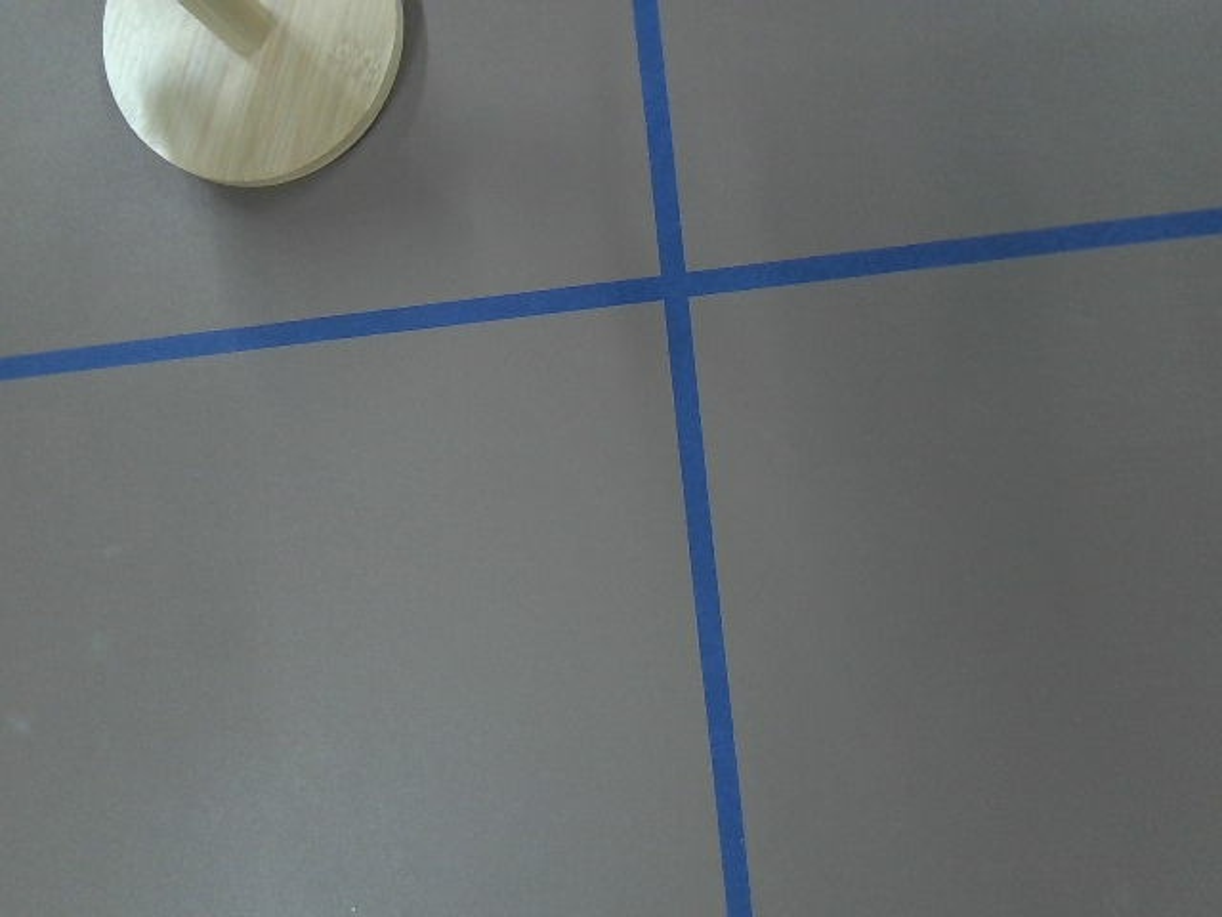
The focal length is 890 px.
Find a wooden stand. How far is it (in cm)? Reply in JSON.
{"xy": [243, 90], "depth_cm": 36.3}
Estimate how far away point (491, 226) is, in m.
0.365
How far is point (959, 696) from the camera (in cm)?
34.6
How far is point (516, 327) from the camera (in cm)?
36.4
